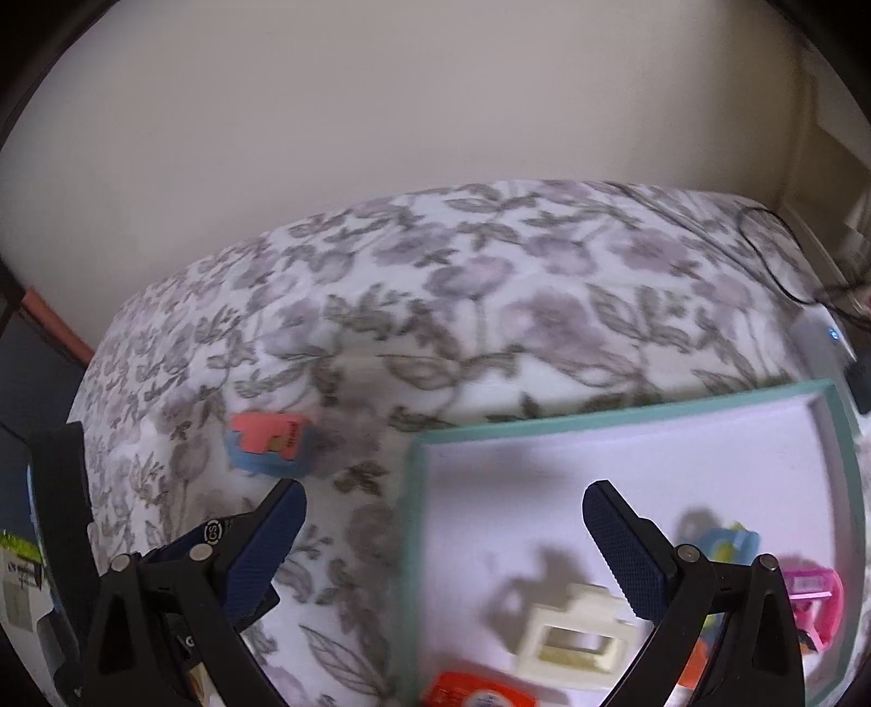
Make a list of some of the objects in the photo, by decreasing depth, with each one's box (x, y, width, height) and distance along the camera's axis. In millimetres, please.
blue and red toy: [225, 411, 90, 68], 195 mm
white tray: [403, 381, 462, 324], 159 mm

